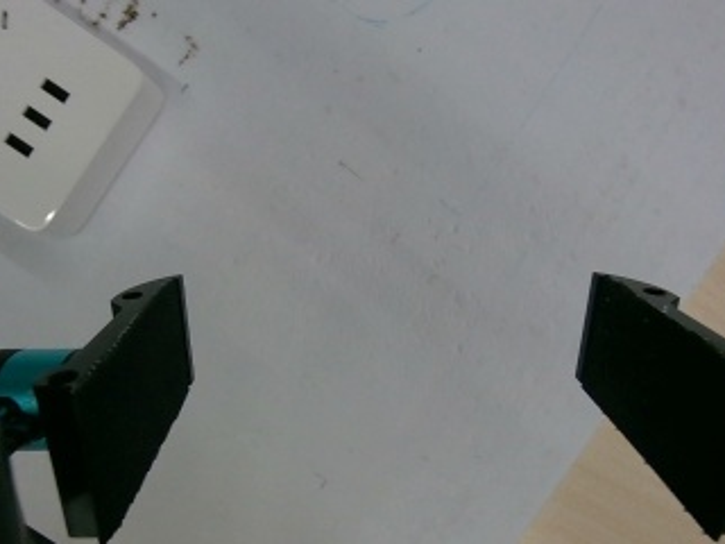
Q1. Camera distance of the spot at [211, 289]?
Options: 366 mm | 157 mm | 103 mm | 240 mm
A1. 240 mm

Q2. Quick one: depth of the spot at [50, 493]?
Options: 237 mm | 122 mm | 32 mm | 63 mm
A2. 237 mm

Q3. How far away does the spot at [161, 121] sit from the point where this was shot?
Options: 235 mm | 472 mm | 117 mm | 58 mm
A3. 235 mm

